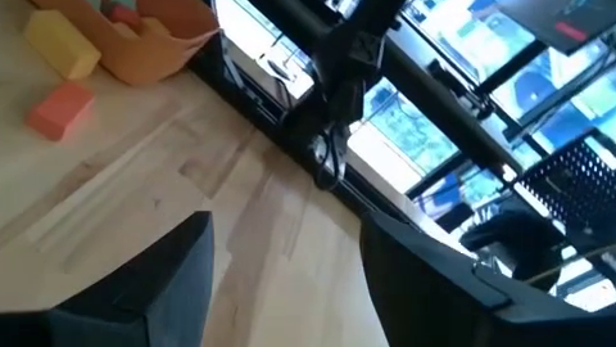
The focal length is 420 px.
### For a two-finger grasp, how wide is the yellow block at pixel x=53, y=34? Use a full sentence.
The real-world width of the yellow block at pixel x=53, y=34 is close to 3.9 centimetres.

### How much distance lies between the yellow block at pixel x=53, y=34 and the orange bin at pixel x=146, y=58, point to point? Use a full sentence.
The Euclidean distance from the yellow block at pixel x=53, y=34 to the orange bin at pixel x=146, y=58 measures 8.6 centimetres.

### At what distance from the camera does the orange bin at pixel x=146, y=58 appear? Use a full sentence.
From where the picture was taken, the orange bin at pixel x=146, y=58 is about 41.4 centimetres away.

### Distance of the yellow block at pixel x=53, y=34 from the lens? Use a full sentence.
The distance from the camera to the yellow block at pixel x=53, y=34 is 36.6 centimetres.

